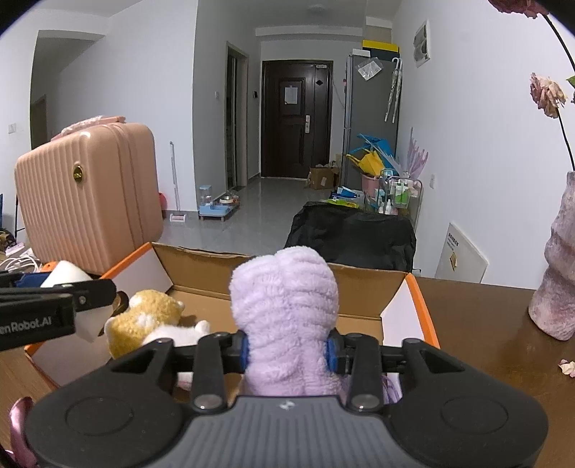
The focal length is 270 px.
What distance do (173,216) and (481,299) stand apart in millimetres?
2900

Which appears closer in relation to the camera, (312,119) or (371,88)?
(371,88)

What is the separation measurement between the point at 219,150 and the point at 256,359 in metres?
3.257

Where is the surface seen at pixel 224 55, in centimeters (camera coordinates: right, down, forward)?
(-76.8, -243.9, 243.8)

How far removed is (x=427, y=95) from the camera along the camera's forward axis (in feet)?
4.614

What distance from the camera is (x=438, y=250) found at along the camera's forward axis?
1.287m

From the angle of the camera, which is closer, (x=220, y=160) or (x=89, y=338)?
(x=89, y=338)

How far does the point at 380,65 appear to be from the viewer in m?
2.029

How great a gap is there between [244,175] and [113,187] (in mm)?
3540

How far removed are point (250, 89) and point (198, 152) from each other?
1792 mm

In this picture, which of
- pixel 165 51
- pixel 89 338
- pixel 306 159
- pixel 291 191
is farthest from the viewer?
pixel 306 159

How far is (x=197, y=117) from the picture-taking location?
2.291 metres

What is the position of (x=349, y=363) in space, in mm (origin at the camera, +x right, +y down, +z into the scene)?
(22, 38, 91)

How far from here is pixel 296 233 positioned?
1057 mm

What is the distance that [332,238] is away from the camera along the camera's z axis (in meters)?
1.062

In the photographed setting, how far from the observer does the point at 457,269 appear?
1011 millimetres

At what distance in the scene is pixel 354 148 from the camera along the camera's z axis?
249.6 centimetres
